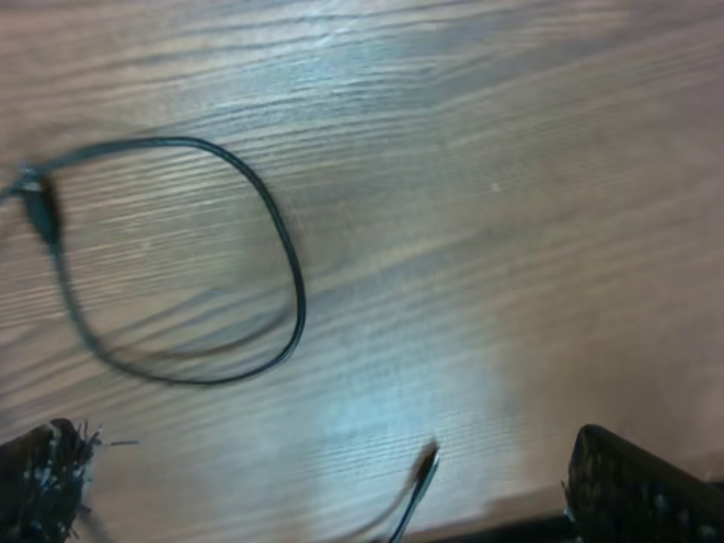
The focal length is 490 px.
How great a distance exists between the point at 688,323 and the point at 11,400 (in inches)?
16.29

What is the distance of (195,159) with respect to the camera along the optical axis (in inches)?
10.06

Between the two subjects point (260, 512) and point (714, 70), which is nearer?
point (714, 70)

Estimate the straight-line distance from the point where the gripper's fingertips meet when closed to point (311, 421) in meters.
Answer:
0.217

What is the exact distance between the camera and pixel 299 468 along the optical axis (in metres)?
0.310

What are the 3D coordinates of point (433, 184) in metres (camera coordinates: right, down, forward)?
(0.039, -0.048, 0.272)

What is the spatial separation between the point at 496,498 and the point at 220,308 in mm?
221

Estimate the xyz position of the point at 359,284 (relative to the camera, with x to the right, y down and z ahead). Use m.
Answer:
(-0.002, 0.007, 0.283)

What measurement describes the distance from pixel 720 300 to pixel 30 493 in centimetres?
35.8

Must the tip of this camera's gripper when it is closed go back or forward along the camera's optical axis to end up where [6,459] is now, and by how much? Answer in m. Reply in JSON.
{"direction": "back", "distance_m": 0.023}

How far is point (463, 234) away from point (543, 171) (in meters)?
0.056

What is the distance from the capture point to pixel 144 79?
0.796ft

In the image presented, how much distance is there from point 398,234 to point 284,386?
0.375 feet

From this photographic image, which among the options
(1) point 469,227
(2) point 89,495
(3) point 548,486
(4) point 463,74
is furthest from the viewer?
(3) point 548,486

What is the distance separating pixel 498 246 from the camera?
0.285 m

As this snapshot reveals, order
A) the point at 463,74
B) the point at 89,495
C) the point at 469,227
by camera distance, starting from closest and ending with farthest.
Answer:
the point at 463,74, the point at 469,227, the point at 89,495

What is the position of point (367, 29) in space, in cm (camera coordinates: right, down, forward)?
(0.2, -12.3, 24.8)

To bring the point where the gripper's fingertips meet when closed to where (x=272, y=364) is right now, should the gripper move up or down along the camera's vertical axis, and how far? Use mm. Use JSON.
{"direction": "down", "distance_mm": 21}

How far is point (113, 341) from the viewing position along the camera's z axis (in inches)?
10.88

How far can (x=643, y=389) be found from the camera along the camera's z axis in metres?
0.319

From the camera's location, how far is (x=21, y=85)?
0.237m

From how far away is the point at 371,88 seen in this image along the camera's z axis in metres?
0.256

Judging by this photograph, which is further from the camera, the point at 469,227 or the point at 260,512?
the point at 260,512

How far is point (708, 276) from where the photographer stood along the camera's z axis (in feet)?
0.994

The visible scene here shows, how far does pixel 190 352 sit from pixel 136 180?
102mm

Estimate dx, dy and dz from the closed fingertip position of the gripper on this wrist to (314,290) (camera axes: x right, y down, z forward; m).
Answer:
(-0.022, -0.024, 0.186)
